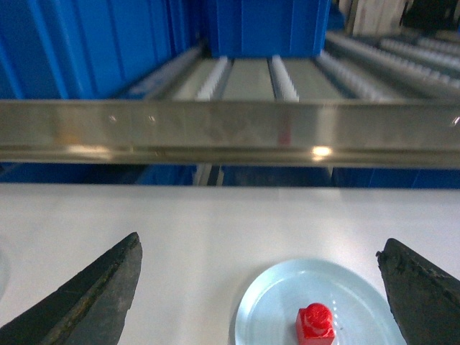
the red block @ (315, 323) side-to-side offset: 7.0 centimetres to the right
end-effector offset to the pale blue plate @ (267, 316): 2.6 centimetres to the right, 23.6 centimetres down, 13.6 centimetres forward
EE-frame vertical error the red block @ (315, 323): 20.0 centimetres down
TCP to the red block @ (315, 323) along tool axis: 10.4 centimetres
